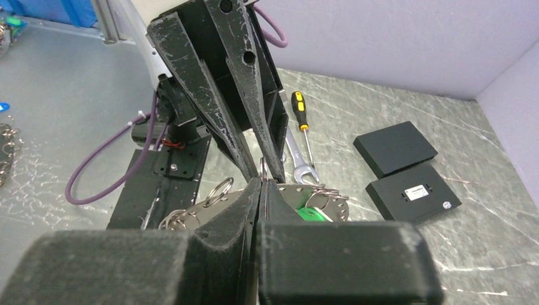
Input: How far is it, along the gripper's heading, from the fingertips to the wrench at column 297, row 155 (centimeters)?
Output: Looks like 26.8 centimeters.
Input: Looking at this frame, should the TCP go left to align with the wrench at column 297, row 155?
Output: No
